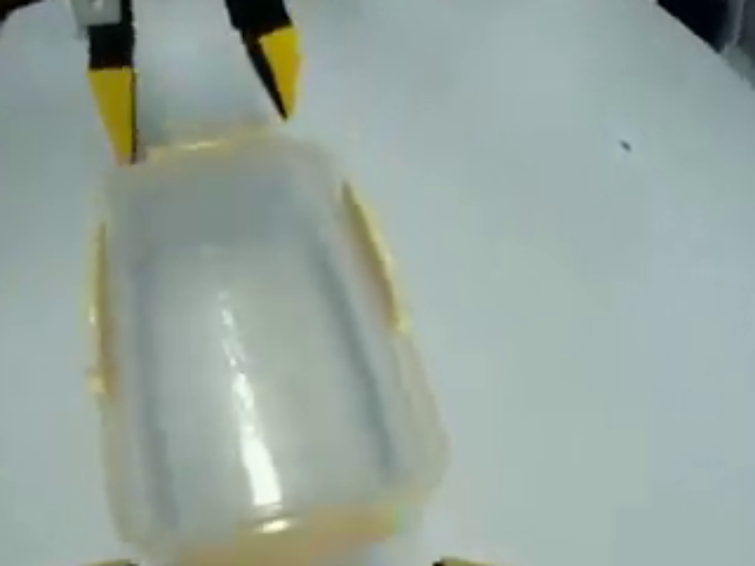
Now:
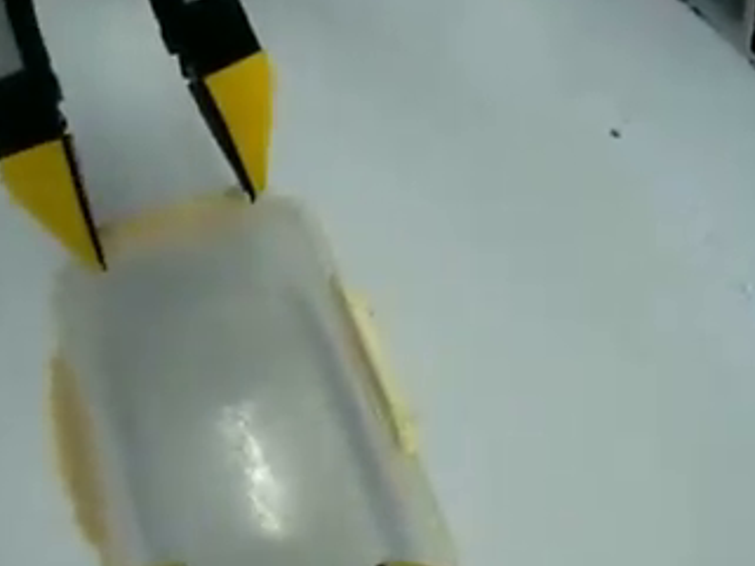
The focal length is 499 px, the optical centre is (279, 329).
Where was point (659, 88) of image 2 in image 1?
[672, 112]
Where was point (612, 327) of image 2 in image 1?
[610, 301]
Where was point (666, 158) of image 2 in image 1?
[673, 170]
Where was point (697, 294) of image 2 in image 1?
[696, 286]
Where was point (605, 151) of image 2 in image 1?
[613, 157]
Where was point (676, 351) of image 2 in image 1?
[673, 331]
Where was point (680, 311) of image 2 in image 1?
[679, 297]
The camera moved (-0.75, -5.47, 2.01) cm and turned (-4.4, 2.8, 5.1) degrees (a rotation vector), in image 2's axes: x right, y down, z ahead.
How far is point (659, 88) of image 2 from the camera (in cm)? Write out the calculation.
Match in image 1: (672, 112)
Lens distortion: too large to triangulate
Depth ~ 37.7 cm
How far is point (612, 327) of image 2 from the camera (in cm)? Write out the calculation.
Match in image 1: (610, 301)
Lens distortion: too large to triangulate
Depth ~ 25.0 cm
